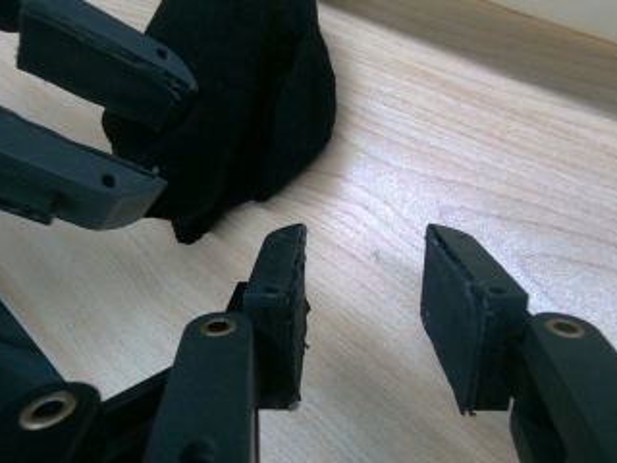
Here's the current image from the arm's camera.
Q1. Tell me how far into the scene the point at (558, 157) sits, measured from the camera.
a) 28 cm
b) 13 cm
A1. b

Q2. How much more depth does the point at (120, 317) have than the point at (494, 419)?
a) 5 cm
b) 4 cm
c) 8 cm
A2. a

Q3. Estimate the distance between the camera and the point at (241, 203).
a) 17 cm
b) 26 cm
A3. a

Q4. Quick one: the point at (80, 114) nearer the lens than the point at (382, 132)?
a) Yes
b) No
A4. b

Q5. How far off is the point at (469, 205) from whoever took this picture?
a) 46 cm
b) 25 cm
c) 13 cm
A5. c

